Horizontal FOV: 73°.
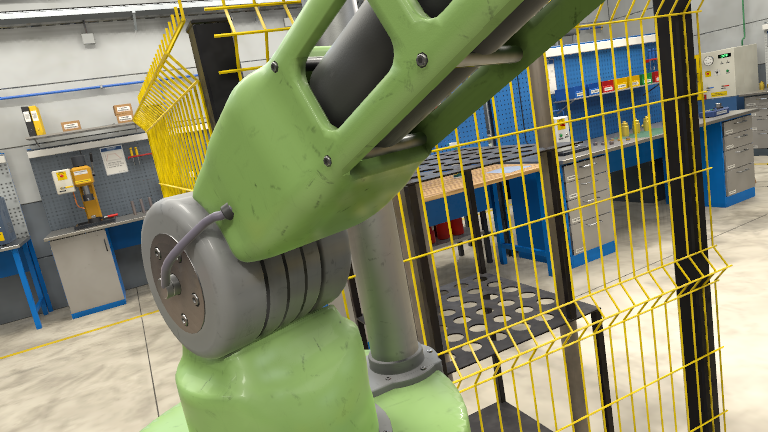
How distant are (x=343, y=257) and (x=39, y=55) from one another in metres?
6.445

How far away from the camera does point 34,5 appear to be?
17.736 ft

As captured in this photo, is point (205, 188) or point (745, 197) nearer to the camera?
point (205, 188)

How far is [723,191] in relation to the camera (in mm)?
4876

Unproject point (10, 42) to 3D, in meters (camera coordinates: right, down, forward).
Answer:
(-3.865, -1.795, 5.338)

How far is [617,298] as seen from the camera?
131.07 inches

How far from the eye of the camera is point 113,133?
19.135 feet

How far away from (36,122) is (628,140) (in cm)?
565.2

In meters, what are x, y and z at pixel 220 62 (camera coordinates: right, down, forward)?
(-0.271, -0.255, 0.856)

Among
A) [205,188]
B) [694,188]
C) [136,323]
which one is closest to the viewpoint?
[205,188]

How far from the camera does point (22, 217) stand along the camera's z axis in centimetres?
546.1

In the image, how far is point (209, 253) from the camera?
1.102 feet

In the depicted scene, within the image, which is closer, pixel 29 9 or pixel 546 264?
pixel 546 264

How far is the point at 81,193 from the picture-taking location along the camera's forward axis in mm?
5469

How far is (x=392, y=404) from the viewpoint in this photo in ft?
1.612

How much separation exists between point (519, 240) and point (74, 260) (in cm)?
432.6

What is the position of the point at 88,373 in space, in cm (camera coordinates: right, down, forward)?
(-212.3, 113.2, 370.7)

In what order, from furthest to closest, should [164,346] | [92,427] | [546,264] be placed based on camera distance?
[546,264] → [164,346] → [92,427]

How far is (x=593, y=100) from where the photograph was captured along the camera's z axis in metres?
4.857

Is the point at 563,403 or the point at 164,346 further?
the point at 164,346

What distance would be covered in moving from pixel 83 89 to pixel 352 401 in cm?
632.5

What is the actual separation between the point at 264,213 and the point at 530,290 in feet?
5.509

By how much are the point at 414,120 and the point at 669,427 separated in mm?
2280
